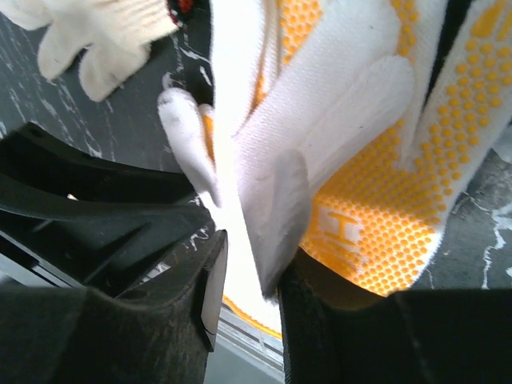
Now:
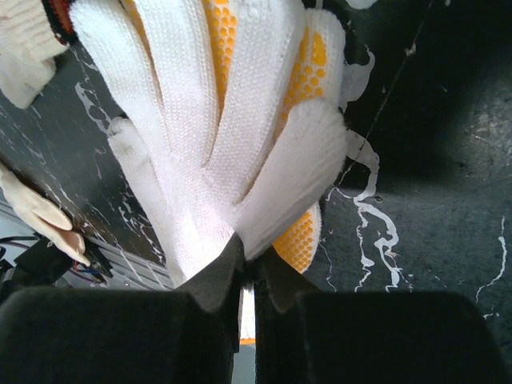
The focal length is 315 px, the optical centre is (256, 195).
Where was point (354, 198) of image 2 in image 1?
[494, 212]
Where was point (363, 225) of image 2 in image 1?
[497, 246]
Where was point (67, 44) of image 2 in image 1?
[179, 23]
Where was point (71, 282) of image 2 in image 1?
hidden
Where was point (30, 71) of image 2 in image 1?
[121, 59]
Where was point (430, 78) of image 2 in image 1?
out of view
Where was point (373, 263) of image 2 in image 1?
hidden
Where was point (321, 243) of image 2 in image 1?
[428, 267]
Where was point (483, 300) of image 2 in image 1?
out of view
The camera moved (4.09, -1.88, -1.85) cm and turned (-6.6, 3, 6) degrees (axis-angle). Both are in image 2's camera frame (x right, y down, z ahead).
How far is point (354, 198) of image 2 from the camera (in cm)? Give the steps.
In image 1: (494, 212)
Lens distortion: small
Corrected for the turn = (494, 212) rotated by (6.6, -3, -6) degrees = (469, 152)
Shift in x = 469 - 354 = 115 px
Pixels from centre = 469 - 256 = 213 px
Depth = (focal length * move right - pixels from centre * move ahead) / shift = (315 * 4.09 - 213 * (-1.85)) / 115 = (1288.35 - (-394.05)) / 115 = 1682.4 / 115 = 14.6 cm
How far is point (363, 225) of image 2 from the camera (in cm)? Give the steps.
In image 1: (497, 246)
Lens distortion: small
Corrected for the turn = (497, 246) rotated by (6.6, -3, -6) degrees = (472, 185)
Shift in x = 472 - 363 = 109 px
Pixels from centre = 472 - 256 = 216 px
Depth = (focal length * move right - pixels from centre * move ahead) / shift = (315 * 4.09 - 216 * (-1.85)) / 109 = (1288.35 - (-399.6)) / 109 = 1687.95 / 109 = 15.5 cm
